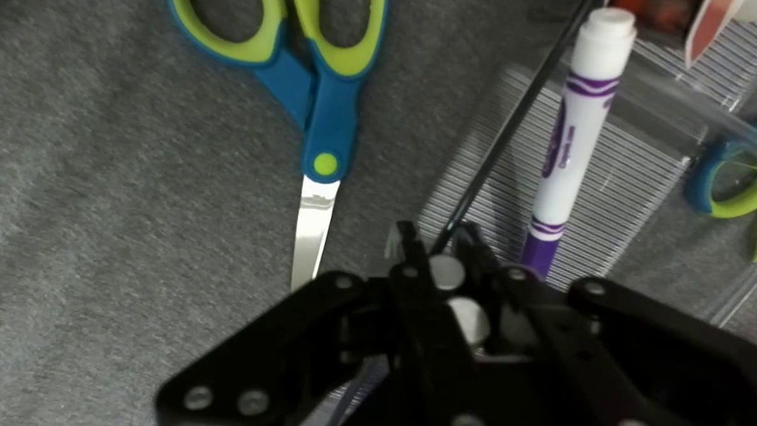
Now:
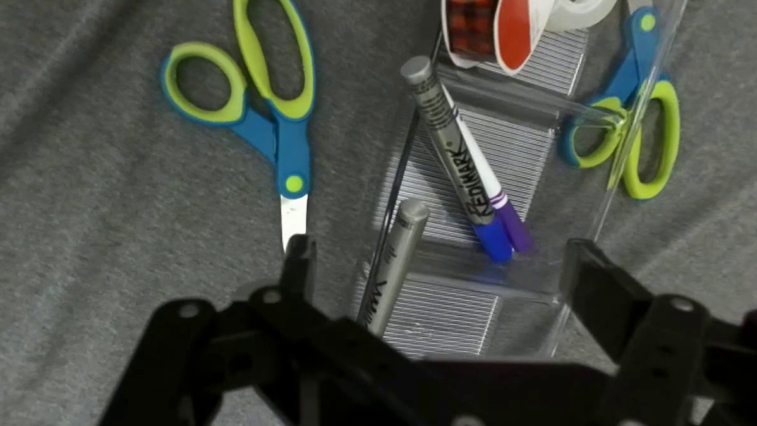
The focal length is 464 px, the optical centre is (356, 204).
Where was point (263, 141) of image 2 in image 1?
[294, 98]
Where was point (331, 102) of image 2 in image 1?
[398, 61]
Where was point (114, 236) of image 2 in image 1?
[79, 185]
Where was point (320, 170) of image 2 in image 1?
[363, 152]
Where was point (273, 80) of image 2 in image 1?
[324, 15]
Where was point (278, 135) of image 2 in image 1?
[317, 94]
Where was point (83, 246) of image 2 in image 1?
[36, 191]
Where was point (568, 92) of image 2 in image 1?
[727, 112]
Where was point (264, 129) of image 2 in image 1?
[299, 82]
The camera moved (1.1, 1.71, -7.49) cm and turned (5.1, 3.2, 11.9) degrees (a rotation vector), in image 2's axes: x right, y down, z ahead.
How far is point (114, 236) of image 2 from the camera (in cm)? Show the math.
Same point in image 1: (79, 185)
Lens distortion: small
With the camera's turn undone = (79, 185) rotated by (-5.1, -3.2, -11.9) degrees = (47, 289)
Parallax in x = 47 - 114 = -67 px
Pixels from centre = 47 - 356 = -309 px
Depth = (focal length * move right - pixels from centre * move ahead) / parallax = (464 * 1.1 - (-309) * (-7.49)) / (-67) = (510.4 - 2314.41) / (-67) = -1804.01 / (-67) = 26.9 cm
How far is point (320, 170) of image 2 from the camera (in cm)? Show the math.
Same point in image 1: (363, 152)
Lens distortion: small
With the camera's turn undone = (363, 152) rotated by (-5.1, -3.2, -11.9) degrees = (331, 196)
Parallax in y = 196 - 170 = 26 px
Pixels from centre = 196 - 204 = -8 px
Depth = (focal length * move down - pixels from centre * move ahead) / parallax = (464 * 1.71 - (-8) * (-7.49)) / 26 = (793.44 - 59.92) / 26 = 733.52 / 26 = 28.2 cm
